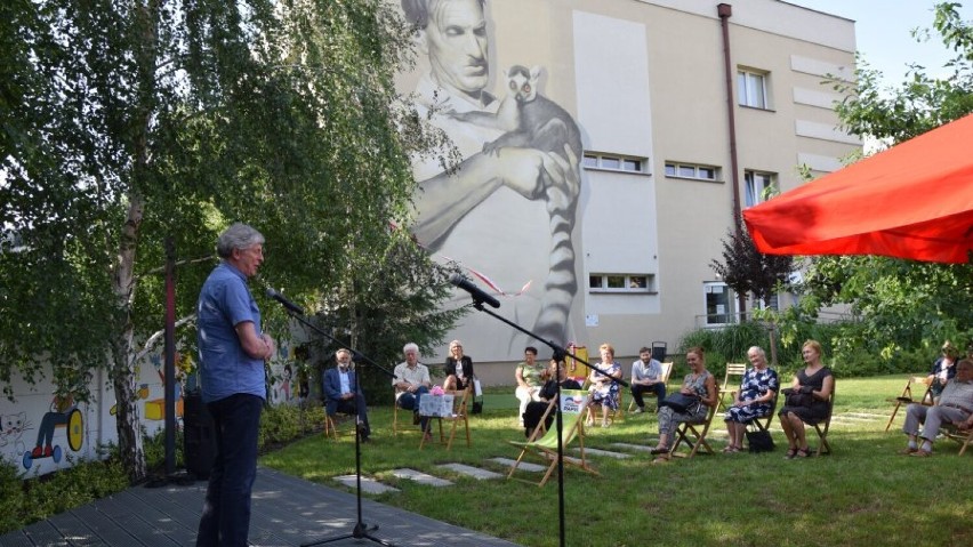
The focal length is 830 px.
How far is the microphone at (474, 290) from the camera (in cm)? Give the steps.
Edge pixels: (451, 274), (498, 308)
Real size parallel to the image plane ≈ 32.1 cm
Size in pixels = √((498 − 451)² + (308 − 274)²) = 58 px
Depth = focal length × real size / size in pixels = 830 × 32.1 / 58 = 459.4 cm
